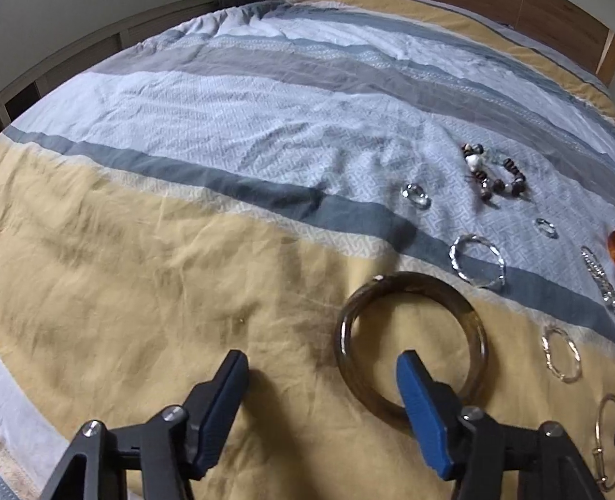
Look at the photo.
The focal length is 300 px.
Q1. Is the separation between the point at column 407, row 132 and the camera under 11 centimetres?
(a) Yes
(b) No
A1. b

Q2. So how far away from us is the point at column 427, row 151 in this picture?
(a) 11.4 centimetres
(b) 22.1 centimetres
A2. b

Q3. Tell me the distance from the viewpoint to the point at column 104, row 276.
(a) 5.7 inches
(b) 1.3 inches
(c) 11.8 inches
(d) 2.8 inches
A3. a

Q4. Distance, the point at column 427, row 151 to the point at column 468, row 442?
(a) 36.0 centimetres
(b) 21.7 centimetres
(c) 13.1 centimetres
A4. b

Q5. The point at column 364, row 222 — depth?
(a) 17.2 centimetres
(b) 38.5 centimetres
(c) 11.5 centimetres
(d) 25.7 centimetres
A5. a

